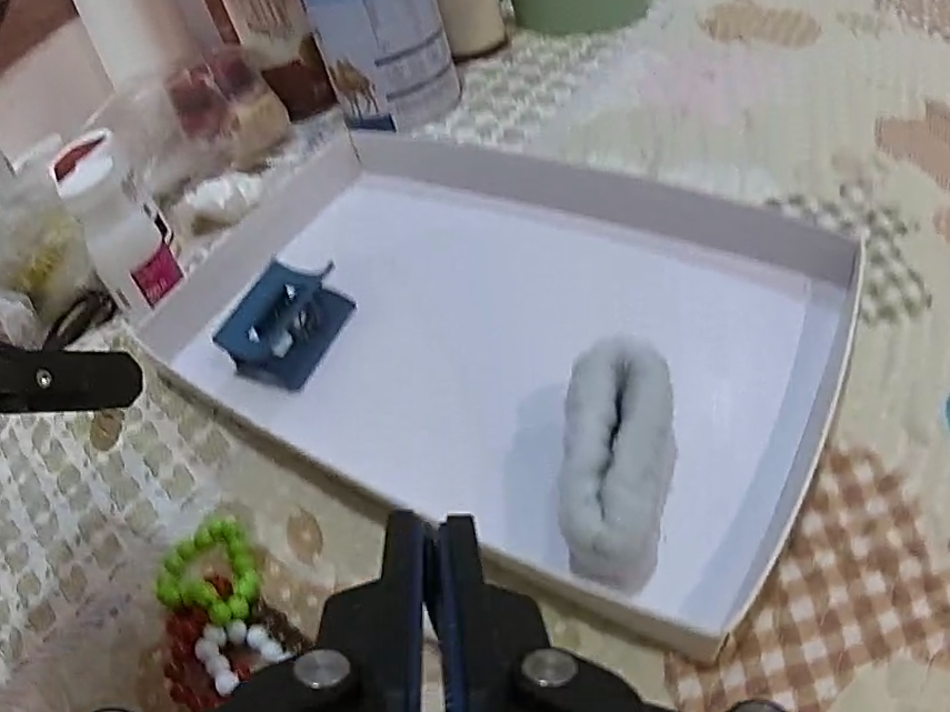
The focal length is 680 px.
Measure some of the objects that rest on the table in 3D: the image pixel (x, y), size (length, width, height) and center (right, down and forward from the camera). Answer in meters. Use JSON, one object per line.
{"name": "green bead bracelet", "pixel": [175, 589], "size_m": [0.057, 0.047, 0.020], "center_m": [-0.117, 0.096, 0.268]}

